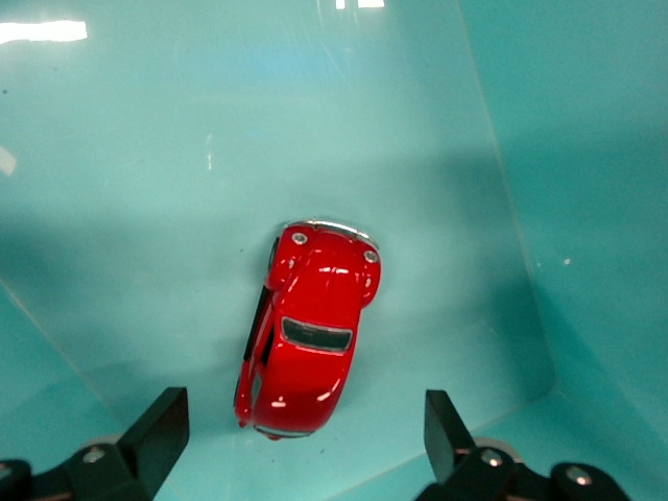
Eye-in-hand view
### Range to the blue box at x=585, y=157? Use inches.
5.6

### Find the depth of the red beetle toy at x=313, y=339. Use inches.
6.4

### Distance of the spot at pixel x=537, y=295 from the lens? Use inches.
8.4

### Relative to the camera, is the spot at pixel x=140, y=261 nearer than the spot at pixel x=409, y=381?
yes

